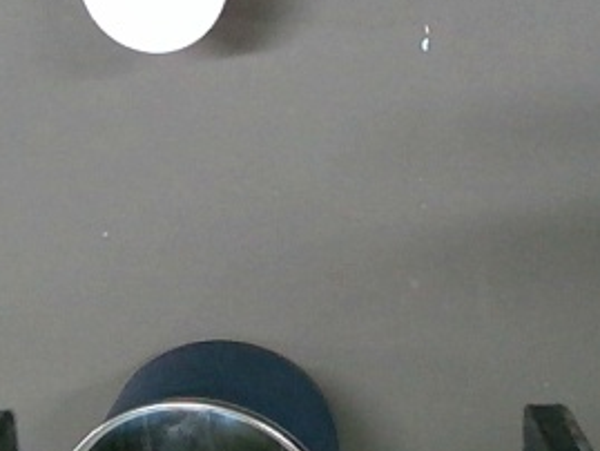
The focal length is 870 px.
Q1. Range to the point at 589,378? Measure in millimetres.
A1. 569 millimetres

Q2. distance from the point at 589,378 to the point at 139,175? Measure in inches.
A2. 12.6 inches

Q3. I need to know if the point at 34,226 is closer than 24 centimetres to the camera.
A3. no

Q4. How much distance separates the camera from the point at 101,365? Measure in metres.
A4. 0.604 metres

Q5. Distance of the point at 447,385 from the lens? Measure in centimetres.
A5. 58.1 centimetres

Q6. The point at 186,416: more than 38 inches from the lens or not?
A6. no

